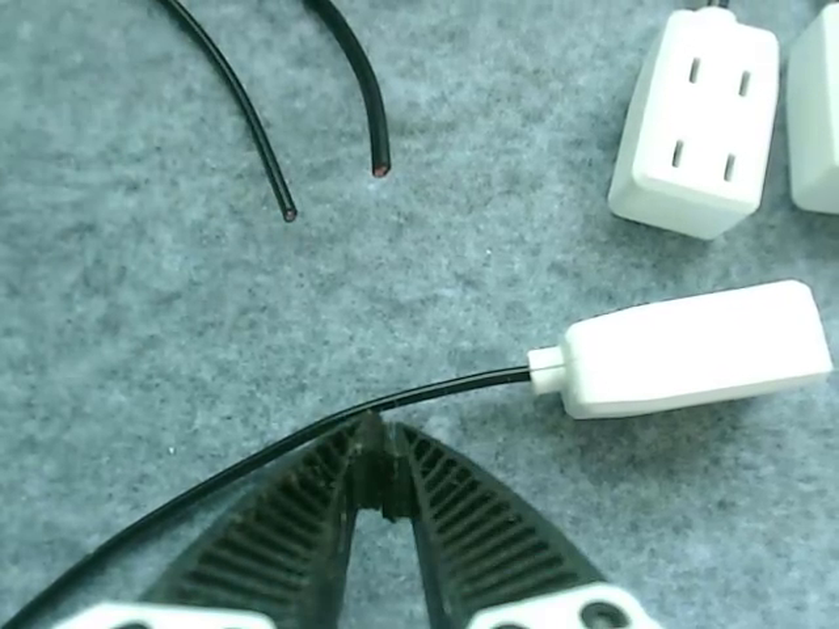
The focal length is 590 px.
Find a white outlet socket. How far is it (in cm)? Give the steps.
Pixel: (692, 125)
Edges: (630, 104), (772, 136)
Size in the image = √((772 - 630)² + (136 - 104)²) = 146 px
True size ≈ 3.2 cm
Distance = focal length × true size / size in the image = 590 × 3.2 / 146 = 12.9 cm
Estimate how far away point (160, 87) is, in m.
0.161
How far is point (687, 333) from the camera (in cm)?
12.1
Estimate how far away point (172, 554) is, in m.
0.137
